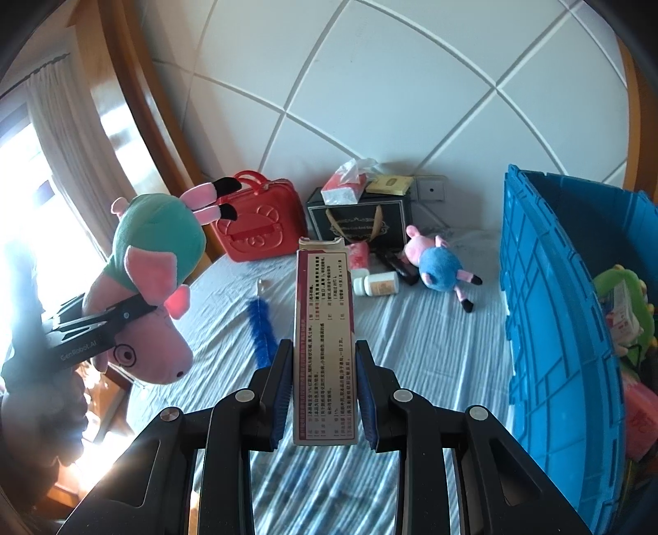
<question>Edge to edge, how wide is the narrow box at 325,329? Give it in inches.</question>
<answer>1.1 inches.</answer>
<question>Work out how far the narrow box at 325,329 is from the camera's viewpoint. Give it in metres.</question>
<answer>0.117 metres.</answer>
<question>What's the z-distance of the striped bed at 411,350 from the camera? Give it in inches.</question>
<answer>19.0 inches.</answer>
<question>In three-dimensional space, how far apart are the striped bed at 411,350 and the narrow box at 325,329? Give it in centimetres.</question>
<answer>42.3 centimetres.</answer>
